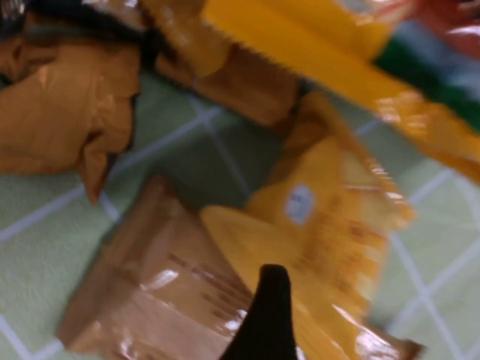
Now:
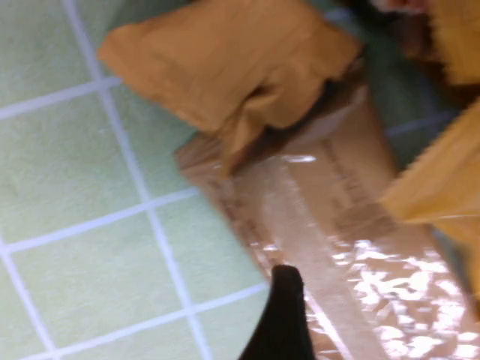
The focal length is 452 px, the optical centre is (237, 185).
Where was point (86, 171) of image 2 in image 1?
out of view
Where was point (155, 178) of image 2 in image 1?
out of view
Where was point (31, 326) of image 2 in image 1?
out of view
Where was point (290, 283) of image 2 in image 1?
on the gripper
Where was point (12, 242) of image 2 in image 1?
out of view
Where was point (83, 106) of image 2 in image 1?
out of view
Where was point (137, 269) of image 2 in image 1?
out of view
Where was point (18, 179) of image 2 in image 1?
out of view
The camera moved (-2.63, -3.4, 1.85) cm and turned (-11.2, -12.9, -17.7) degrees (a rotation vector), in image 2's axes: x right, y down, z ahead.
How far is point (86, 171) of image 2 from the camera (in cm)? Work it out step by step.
Same point in image 1: out of view, so can't triangulate
Estimated depth ≈ 14.1 cm
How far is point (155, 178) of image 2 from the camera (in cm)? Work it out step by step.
Same point in image 1: out of view, so can't triangulate
Estimated depth ≈ 14.4 cm
